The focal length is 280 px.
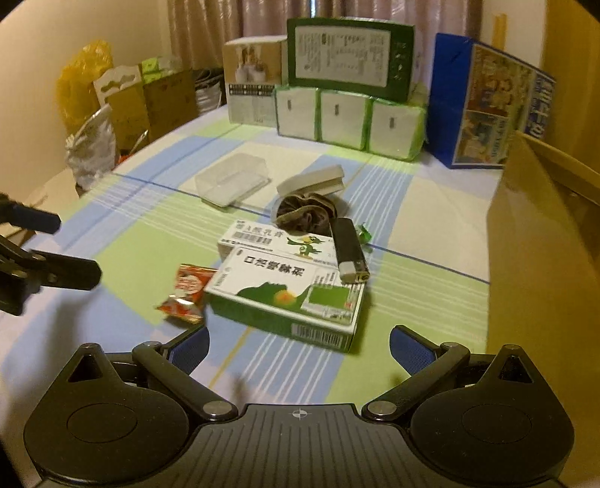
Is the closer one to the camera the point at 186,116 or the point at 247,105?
the point at 247,105

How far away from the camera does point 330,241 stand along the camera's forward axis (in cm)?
25.1

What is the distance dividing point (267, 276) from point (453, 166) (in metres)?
0.38

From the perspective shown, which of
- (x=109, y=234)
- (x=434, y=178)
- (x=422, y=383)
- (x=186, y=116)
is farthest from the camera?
(x=186, y=116)

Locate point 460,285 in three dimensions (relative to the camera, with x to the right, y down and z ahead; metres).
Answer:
(0.156, 0.025, 0.241)

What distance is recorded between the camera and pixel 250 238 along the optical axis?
0.26 metres

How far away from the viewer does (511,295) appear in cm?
17.2

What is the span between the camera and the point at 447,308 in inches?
8.82

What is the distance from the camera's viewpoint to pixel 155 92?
92.2 cm

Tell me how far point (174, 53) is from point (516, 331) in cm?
212.9

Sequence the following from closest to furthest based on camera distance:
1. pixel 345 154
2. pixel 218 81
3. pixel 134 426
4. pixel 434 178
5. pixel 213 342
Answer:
pixel 134 426, pixel 213 342, pixel 434 178, pixel 345 154, pixel 218 81

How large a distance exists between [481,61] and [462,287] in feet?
1.11

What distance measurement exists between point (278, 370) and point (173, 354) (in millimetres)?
115

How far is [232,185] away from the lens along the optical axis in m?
0.34

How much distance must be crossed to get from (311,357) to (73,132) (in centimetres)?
171.1

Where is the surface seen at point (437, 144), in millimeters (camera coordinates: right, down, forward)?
(238, -199, 416)

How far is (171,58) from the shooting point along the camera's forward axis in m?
1.06

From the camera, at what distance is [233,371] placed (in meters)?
0.19

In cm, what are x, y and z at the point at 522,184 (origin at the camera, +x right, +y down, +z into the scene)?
(20.4, -6.9, 19.0)

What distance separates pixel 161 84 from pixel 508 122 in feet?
4.10

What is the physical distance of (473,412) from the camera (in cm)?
4.9

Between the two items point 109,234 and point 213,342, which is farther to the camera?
point 109,234
